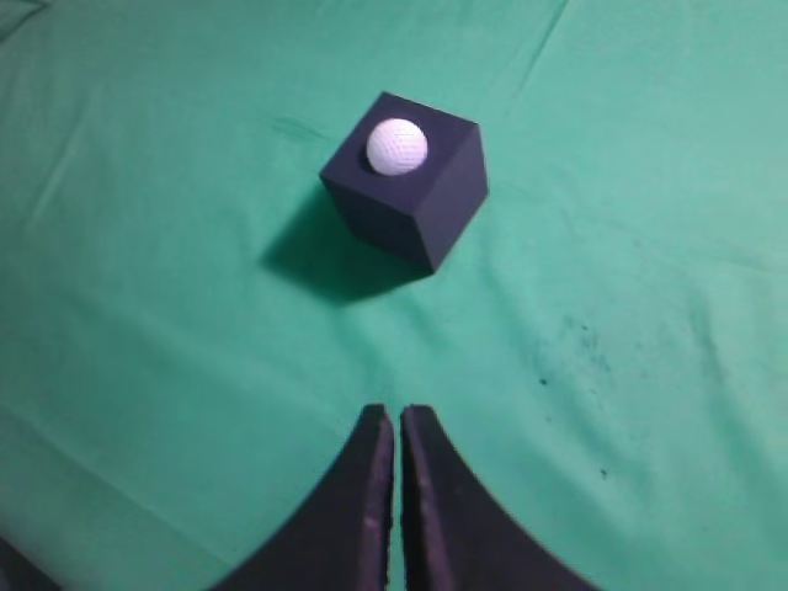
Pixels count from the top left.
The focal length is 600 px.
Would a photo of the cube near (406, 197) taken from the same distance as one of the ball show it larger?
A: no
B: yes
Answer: B
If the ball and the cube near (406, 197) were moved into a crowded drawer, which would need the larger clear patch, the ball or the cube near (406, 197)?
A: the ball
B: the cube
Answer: B
